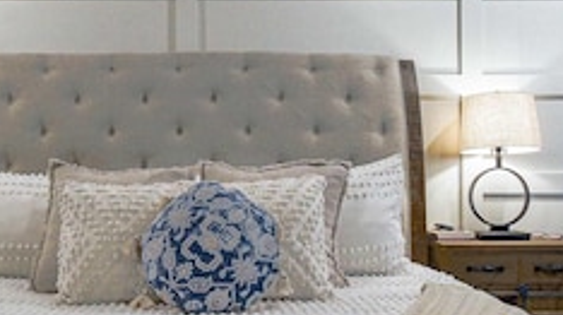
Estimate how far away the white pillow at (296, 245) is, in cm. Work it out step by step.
Endpoints: (281, 176), (293, 301)
Real size: about 34.9 cm
Size in pixels = sqrt((293 - 281)^2 + (301 - 176)^2) = 126 px
Focal length: about 950 px
Depth = focal length * real size / size in pixels = 950 * 34.9 / 126 = 263.1 cm
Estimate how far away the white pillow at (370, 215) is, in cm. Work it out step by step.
Endpoints: (369, 162), (372, 276)
Real size: about 36.9 cm
Size in pixels = sqrt((372 - 369)^2 + (276 - 162)^2) = 114 px
Depth = focal length * real size / size in pixels = 950 * 36.9 / 114 = 307.5 cm
